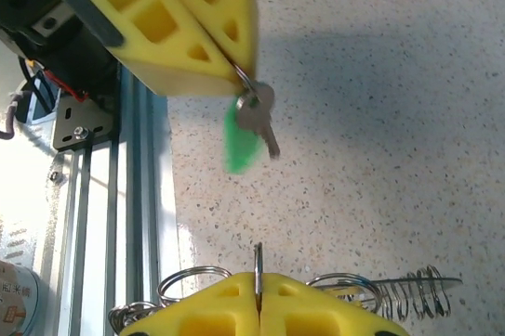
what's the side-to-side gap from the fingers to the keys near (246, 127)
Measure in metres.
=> Looks like 0.005 meters to the left.
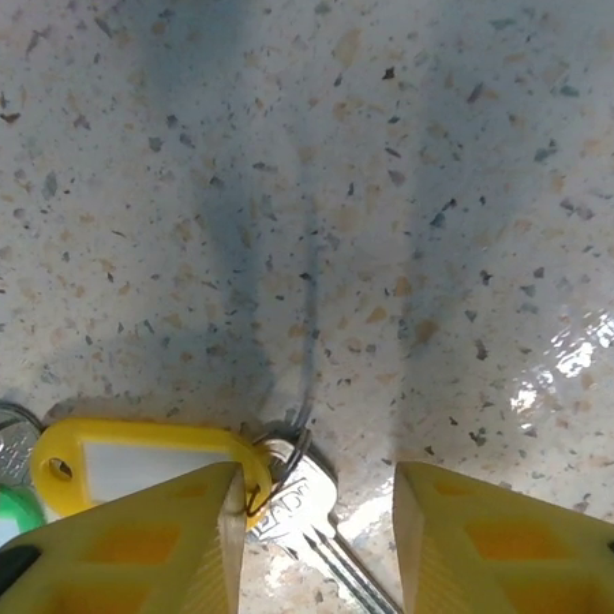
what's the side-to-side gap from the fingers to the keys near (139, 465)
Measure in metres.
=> Looks like 0.036 meters to the left.
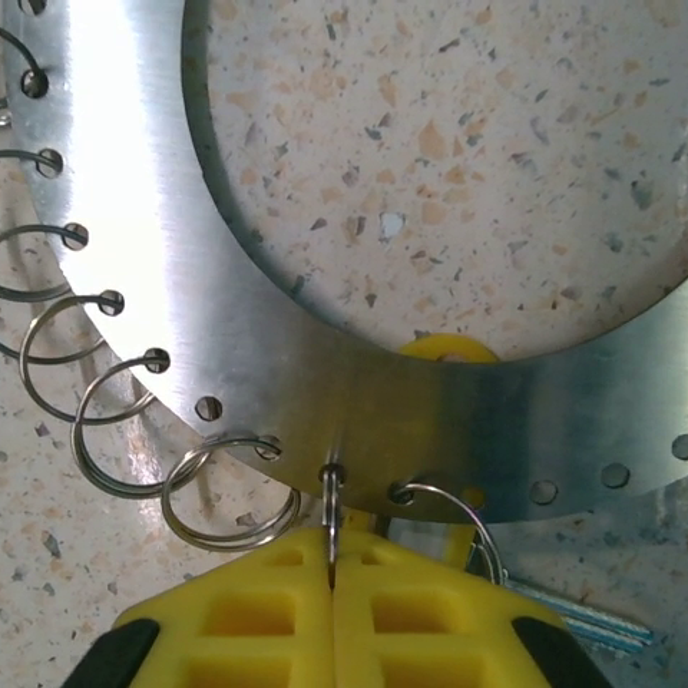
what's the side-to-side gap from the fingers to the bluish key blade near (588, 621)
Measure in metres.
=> Looks like 0.046 meters to the right.
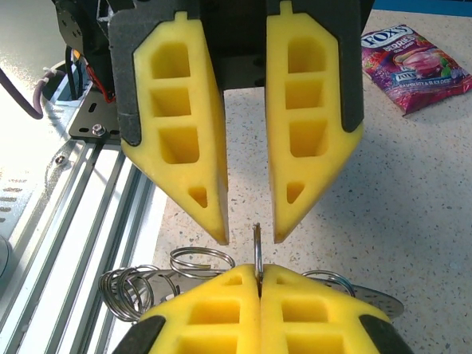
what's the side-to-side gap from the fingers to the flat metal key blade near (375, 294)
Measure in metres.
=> Looks like 0.099 meters to the right.
